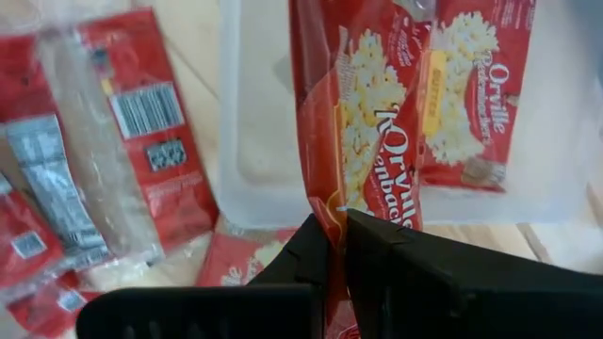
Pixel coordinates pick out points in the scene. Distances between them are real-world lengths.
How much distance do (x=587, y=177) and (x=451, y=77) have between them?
0.658 feet

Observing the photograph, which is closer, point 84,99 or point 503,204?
point 84,99

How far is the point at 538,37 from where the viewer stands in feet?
0.88

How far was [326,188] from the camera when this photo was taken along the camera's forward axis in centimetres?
8.9

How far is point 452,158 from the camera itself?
251 mm

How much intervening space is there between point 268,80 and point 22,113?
0.536 ft

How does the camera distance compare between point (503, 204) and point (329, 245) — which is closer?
point (329, 245)

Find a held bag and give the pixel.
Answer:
[363,141]

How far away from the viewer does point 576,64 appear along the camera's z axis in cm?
28.2

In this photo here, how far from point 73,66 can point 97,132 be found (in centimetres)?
4.6

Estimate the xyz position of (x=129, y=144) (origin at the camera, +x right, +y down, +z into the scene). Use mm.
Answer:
(-127, -20, 220)

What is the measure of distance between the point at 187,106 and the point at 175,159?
4.0cm

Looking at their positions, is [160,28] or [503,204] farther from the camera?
[503,204]

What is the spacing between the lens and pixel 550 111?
0.28m

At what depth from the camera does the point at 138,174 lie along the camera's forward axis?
0.22 m

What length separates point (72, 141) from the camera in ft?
0.69

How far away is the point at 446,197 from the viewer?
0.911ft

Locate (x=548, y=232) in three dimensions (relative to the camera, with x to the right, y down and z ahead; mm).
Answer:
(247, 60, 305)
